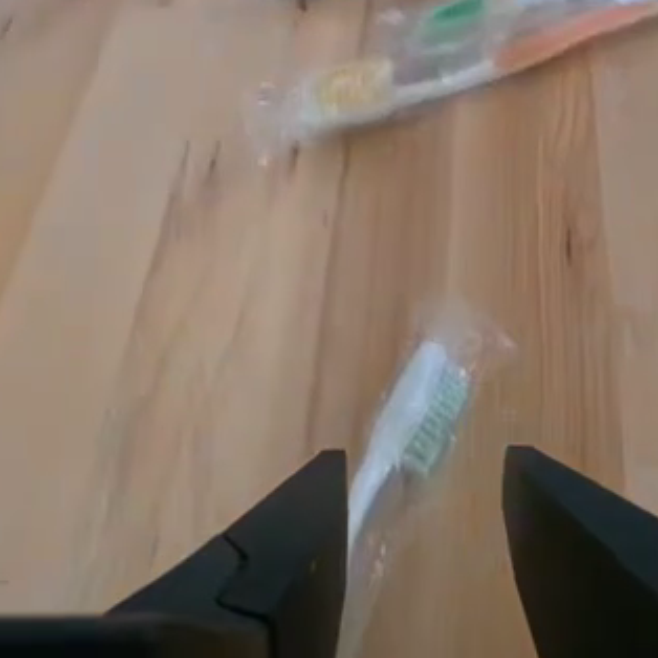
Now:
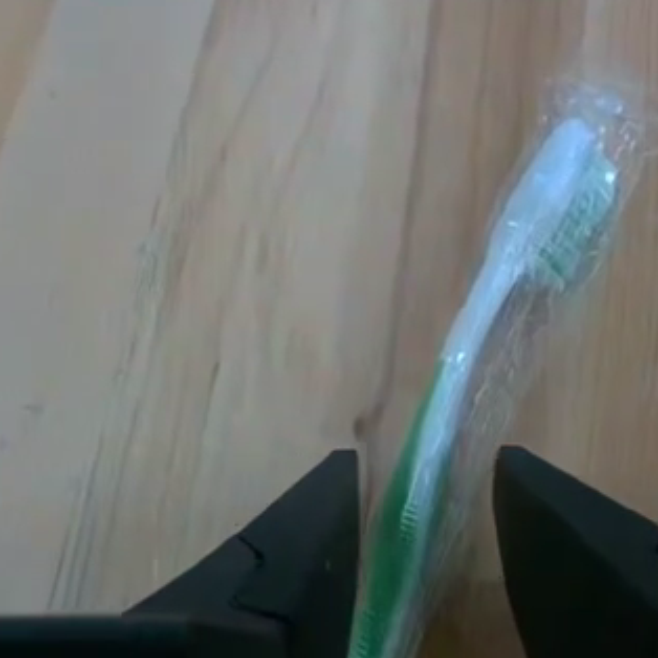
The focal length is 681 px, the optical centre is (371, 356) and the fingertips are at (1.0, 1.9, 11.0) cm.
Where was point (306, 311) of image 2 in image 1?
[229, 495]
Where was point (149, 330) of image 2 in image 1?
[103, 509]
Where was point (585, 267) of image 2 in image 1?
[443, 454]
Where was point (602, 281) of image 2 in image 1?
[457, 465]
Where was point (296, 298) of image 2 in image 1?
[221, 485]
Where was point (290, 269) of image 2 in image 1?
[217, 460]
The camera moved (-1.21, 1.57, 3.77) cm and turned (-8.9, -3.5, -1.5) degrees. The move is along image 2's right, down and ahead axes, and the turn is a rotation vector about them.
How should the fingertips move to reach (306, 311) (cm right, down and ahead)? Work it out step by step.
Same point in image 1: (229, 495)
Lens distortion: small
Without the rotation = (229, 495) rotated by (8.9, 3.5, 1.5) degrees = (272, 383)
Shift in y = 383 - 311 = 72 px
Pixels from centre = 383 - 356 = 27 px
Depth = (focal length × move down - pixels from centre × move ahead) / shift = (681 × 1.57 - 27 × 3.77) / 72 = (1069.17 - 101.79) / 72 = 967.38 / 72 = 13.4 cm
Right of the camera = (x - centre x) × depth / focal length = (306 - 371) × 13.4 / 681 = -1.3 cm
Down from the camera = (y - centre y) × depth / focal length = (311 - 356) × 13.4 / 681 = -0.9 cm
Offset = (right, down, depth) - fingertips = (-1.3, -0.9, 13.4) - (1.0, 1.9, 11.0) = (-2.3, -2.8, 2.4) cm
Would closing now pinch that exact spot? no
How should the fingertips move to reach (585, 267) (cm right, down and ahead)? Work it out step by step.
Same point in image 1: (443, 454)
Lens distortion: small
Without the rotation = (443, 454) rotated by (8.9, 3.5, 1.5) degrees = (483, 350)
Shift in x = 483 - 585 = -102 px
Pixels from centre = 483 - 371 = 112 px
Depth = (focal length × move right - pixels from centre × move ahead) / shift = (681 × (-1.21) - 112 × 3.77) / (-102) = (-824.01 - 422.24) / (-102) = -1246.25 / (-102) = 12.2 cm
Right of the camera = (x - centre x) × depth / focal length = (585 - 371) × 12.2 / 681 = 3.8 cm
Down from the camera = (y - centre y) × depth / focal length = (267 - 356) × 12.2 / 681 = -1.6 cm
Offset = (right, down, depth) - fingertips = (3.8, -1.6, 12.2) - (1.0, 1.9, 11.0) = (2.8, -3.5, 1.2) cm
Would closing now pinch that exact spot? no
